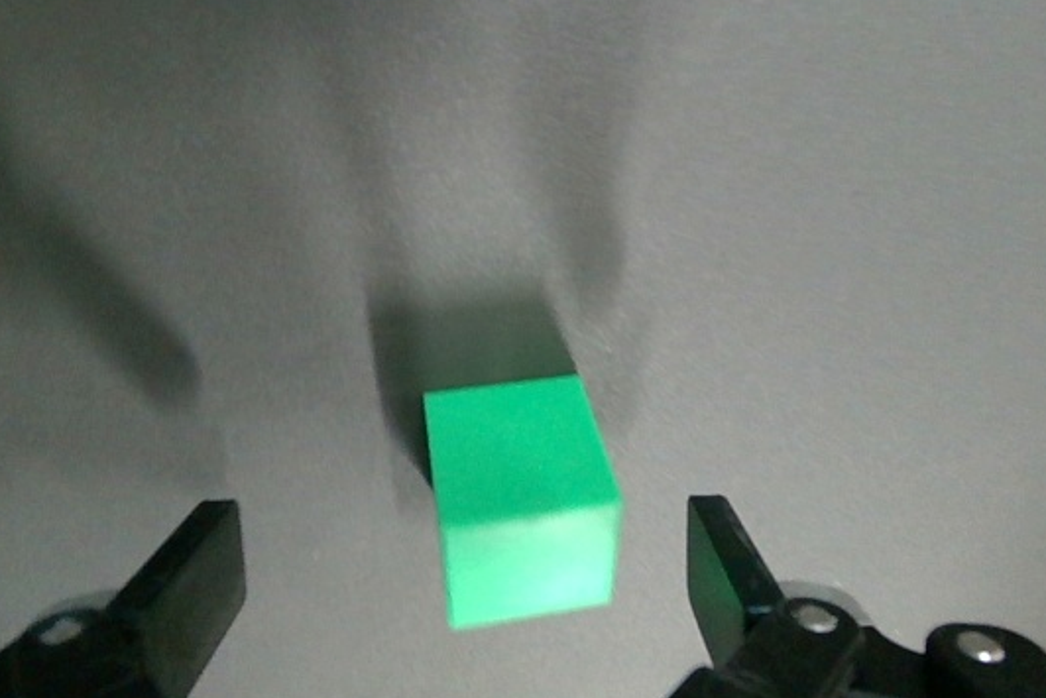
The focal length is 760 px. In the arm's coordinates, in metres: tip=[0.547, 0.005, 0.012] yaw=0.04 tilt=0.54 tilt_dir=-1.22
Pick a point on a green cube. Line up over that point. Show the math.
Green cube: at (518, 500)
Spot straight below the gripper: (467, 548)
Gap right in the image ≈ 0.010 m
Gap up in the image ≈ 0.027 m
Image right, in the arm's axes = (cos(yaw), sin(yaw)) = (cos(0.04), sin(0.04)) = (0.999, 0.040)
Image up, in the arm's axes = (-sin(yaw), cos(yaw)) = (-0.040, 0.999)
Move = gap right * image right + gap up * image up = 0.010 * (0.999, 0.040) + 0.027 * (-0.040, 0.999) = (0.009, 0.027) m
New position = tip + move = (0.547, 0.005) + (0.009, 0.027) = (0.556, 0.032) m
Length of the move = sqrt(0.009^2 + 0.027^2) = 0.028 m
Lined up before the move (within 0.02 m)? 0.028 >= 0.02, so no
